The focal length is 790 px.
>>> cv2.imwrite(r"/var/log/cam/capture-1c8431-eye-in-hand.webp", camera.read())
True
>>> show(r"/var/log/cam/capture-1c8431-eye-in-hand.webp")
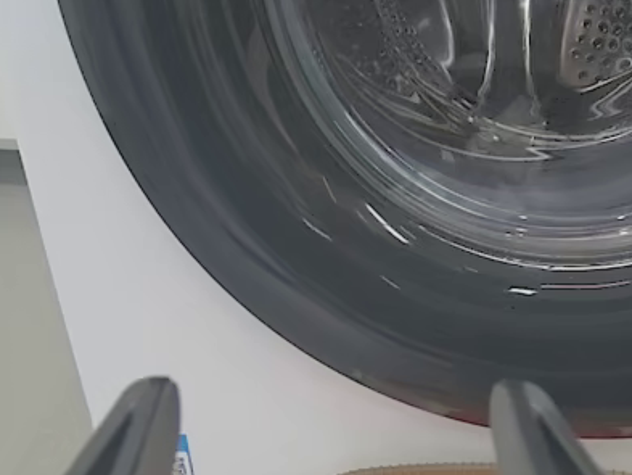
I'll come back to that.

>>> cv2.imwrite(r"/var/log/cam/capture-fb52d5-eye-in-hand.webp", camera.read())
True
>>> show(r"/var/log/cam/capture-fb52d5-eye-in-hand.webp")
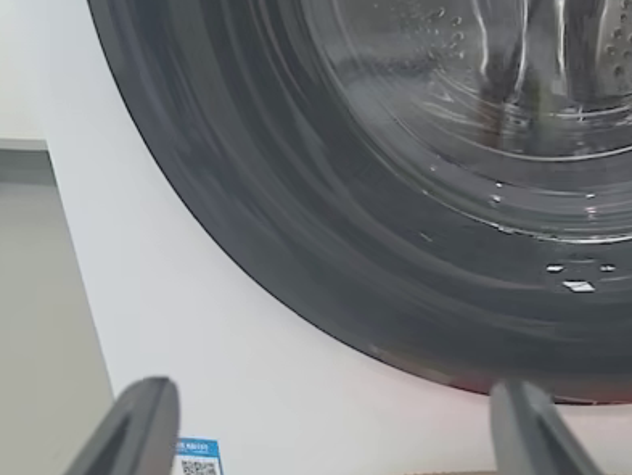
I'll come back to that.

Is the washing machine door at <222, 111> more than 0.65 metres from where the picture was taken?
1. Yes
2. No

2.

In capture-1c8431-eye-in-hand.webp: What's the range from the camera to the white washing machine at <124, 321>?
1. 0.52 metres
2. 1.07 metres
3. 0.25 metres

1.

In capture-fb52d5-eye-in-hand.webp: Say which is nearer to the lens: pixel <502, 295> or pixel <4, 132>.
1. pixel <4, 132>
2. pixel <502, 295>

2.

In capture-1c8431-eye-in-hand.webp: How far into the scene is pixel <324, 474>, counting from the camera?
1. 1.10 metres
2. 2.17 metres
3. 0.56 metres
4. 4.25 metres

3.

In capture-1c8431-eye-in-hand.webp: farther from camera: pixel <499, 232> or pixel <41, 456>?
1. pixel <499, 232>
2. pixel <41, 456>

2.

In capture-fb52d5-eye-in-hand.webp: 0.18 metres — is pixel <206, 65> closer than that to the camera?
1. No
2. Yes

1.

